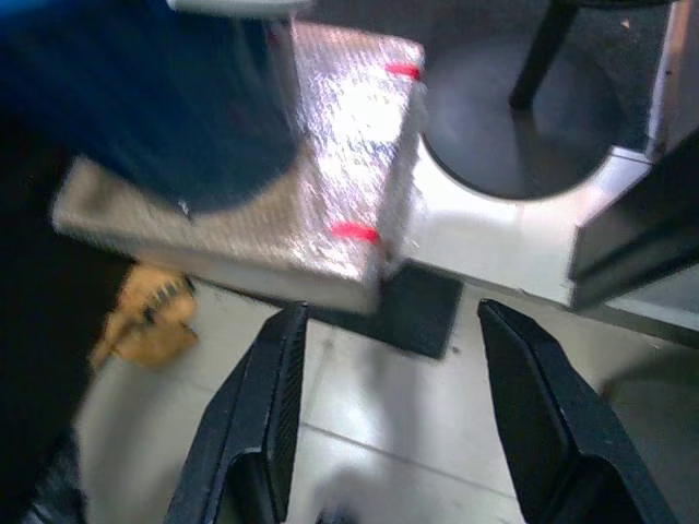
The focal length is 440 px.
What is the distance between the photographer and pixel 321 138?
0.521 metres

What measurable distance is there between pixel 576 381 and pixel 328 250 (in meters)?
0.408

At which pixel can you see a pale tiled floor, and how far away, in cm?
(360, 405), 69.9 cm

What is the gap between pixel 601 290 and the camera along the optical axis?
595 mm

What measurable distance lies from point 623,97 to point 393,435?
68.8 centimetres

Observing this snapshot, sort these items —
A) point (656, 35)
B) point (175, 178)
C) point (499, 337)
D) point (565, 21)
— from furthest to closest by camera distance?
point (656, 35)
point (565, 21)
point (175, 178)
point (499, 337)

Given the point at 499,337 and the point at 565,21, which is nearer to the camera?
the point at 499,337

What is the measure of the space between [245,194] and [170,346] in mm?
371

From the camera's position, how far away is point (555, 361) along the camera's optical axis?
82 mm

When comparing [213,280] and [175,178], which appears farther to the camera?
[213,280]

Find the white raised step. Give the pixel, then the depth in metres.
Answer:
(502, 234), 0.700 metres

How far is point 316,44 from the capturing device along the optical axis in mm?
568

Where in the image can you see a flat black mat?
[421, 311]

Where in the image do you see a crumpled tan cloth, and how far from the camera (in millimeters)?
(147,321), 735 millimeters

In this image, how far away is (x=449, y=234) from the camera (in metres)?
0.705

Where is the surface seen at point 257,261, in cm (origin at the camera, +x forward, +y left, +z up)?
(49.6, 10.5, -0.4)

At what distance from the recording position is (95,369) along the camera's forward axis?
0.737 m

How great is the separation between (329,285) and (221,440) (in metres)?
0.454

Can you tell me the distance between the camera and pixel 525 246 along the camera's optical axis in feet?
2.276

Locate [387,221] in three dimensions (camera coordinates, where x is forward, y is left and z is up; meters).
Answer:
(0.548, -0.046, 0.045)

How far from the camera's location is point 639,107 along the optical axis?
2.467 ft
